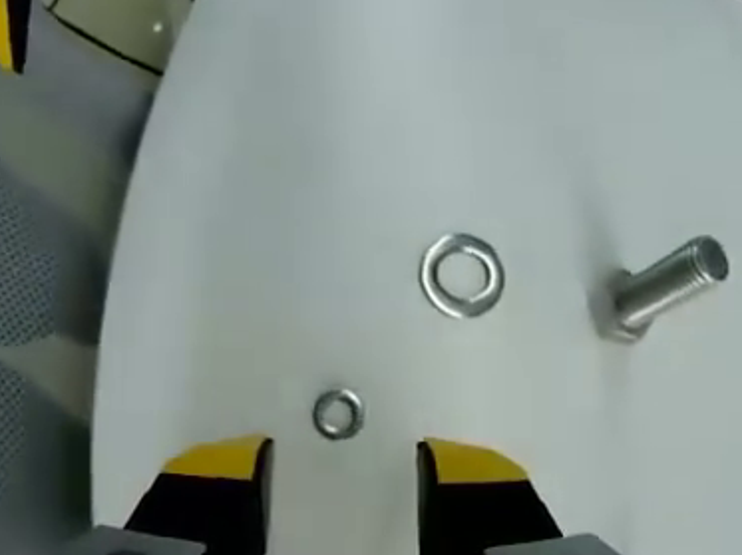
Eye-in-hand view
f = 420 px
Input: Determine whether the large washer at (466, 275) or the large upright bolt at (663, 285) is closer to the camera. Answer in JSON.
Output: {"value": "large upright bolt"}
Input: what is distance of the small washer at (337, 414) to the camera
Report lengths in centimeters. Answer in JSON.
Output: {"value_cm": 14.7}
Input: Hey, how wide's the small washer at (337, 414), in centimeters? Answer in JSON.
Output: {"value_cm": 1.9}
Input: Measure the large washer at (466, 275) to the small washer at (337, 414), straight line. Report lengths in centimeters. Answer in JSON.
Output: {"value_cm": 7.4}
